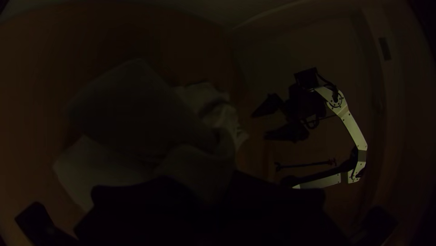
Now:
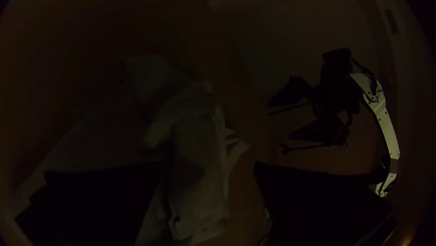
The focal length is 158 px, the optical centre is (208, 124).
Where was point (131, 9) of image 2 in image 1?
[184, 38]
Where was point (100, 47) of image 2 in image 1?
[171, 61]
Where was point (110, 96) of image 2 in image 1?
[180, 91]
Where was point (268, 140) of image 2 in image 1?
[262, 145]
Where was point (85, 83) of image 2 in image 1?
[166, 80]
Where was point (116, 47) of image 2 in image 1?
[179, 63]
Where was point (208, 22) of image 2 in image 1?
[226, 52]
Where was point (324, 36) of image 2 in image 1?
[318, 65]
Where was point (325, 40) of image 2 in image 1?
[318, 69]
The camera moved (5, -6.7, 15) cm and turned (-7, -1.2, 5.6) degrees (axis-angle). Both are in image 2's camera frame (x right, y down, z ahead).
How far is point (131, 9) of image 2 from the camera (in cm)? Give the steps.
Same point in image 1: (184, 38)
Lens distortion: too large to triangulate
Depth: about 19.0 cm
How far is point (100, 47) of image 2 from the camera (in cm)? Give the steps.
Same point in image 1: (171, 61)
Lens distortion: too large to triangulate
Depth: about 14.6 cm
